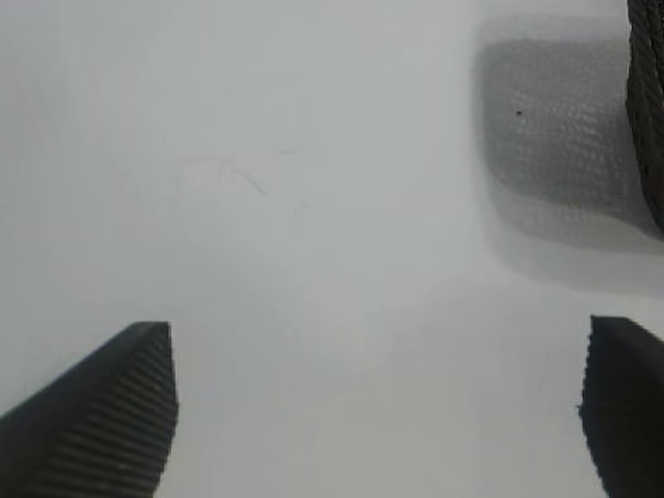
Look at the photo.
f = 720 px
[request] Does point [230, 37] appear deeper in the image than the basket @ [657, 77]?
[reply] Yes.
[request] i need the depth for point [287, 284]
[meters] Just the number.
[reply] 0.400
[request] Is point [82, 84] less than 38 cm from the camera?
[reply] No.
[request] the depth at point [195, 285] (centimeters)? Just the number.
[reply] 40.1
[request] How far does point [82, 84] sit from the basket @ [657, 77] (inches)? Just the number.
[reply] 14.1
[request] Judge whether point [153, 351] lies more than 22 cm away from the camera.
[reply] No.
